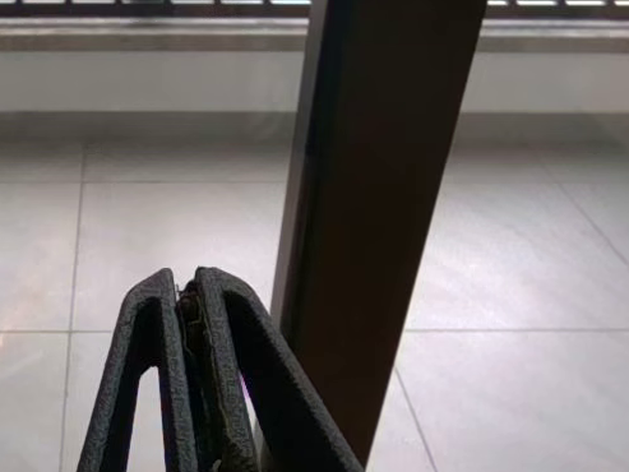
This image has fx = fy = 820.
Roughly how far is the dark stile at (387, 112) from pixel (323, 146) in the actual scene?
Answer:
Straight line: 0.046 meters.
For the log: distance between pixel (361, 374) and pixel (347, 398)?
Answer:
About 0.031 meters, straight-line.
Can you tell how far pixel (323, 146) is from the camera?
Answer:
Depth: 0.587 meters.
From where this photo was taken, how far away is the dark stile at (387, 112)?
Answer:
0.575 meters.
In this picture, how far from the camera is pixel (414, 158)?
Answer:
The depth is 0.603 meters.
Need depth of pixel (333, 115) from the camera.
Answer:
The depth is 0.571 meters.
